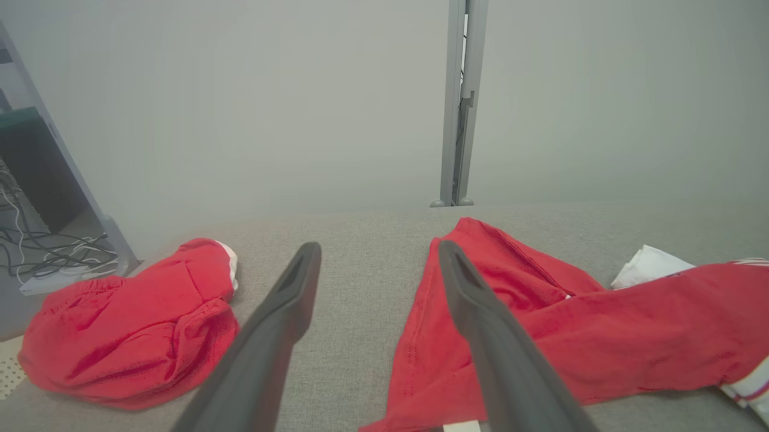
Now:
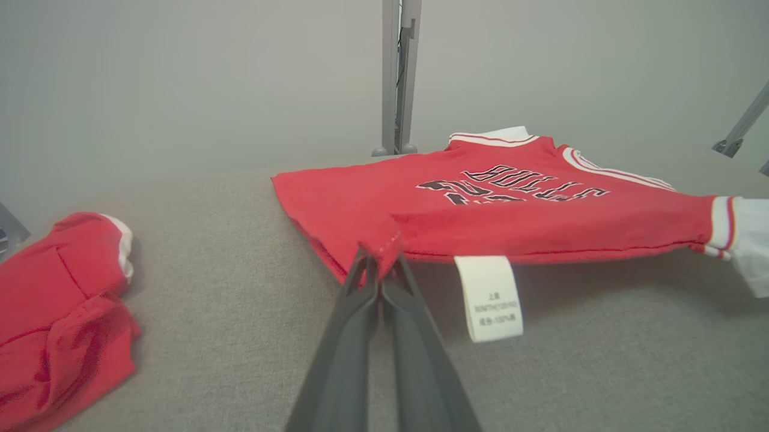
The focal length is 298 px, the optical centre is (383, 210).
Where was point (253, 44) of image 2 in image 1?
[335, 113]
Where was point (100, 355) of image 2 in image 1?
[211, 346]
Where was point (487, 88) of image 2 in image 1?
[543, 147]
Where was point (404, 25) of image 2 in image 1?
[463, 96]
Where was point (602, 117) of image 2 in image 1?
[671, 175]
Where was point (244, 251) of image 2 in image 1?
[322, 278]
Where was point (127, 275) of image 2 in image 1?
[234, 287]
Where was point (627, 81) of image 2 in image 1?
[694, 139]
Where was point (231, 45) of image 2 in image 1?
[318, 114]
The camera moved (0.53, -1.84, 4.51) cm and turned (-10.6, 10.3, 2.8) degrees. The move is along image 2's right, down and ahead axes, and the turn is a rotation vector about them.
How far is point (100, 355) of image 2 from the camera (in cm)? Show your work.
In image 1: (211, 346)
Lens distortion: too large to triangulate
Estimated depth ~ 18.5 cm
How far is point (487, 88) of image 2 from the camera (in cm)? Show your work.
In image 1: (543, 147)
Lens distortion: small
Corrected for the turn = (543, 147) rotated by (10.6, -10.3, -2.8) degrees = (482, 87)
Parallax in x = 482 - 487 = -5 px, too small to triangulate
Estimated depth ~ 66.2 cm
